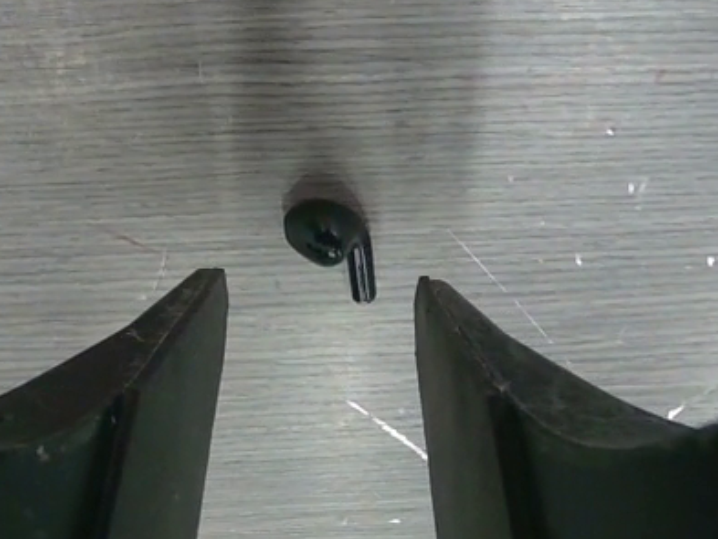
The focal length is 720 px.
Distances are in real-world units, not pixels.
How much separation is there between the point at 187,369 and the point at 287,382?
0.087 metres

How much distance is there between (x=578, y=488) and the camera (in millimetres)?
57

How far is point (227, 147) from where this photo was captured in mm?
151

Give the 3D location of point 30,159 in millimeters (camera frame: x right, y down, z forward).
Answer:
(-70, -23, 149)

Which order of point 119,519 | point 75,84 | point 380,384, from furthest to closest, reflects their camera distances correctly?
point 380,384 → point 75,84 → point 119,519

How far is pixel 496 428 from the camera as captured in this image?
0.082 m

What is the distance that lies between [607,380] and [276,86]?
12.8cm

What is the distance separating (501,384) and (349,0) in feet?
0.267

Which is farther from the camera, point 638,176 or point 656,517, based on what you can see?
point 638,176

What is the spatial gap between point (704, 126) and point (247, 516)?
0.174 m

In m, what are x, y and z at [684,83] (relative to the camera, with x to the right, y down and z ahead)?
(0.069, -0.040, 0.152)

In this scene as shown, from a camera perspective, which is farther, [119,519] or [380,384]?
[380,384]

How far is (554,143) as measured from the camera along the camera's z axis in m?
0.158

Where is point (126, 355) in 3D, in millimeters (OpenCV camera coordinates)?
(-32, 12, 98)

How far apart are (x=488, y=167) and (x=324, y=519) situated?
5.33 inches

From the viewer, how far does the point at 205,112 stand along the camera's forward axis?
146mm

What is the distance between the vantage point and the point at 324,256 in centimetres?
15.9

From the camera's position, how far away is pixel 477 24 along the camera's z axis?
5.49 inches

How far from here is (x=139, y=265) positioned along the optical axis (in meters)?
0.169

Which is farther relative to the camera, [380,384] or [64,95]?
[380,384]

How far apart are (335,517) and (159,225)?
0.405 feet

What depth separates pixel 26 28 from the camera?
5.16 inches

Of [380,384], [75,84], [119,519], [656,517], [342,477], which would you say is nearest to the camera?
[656,517]
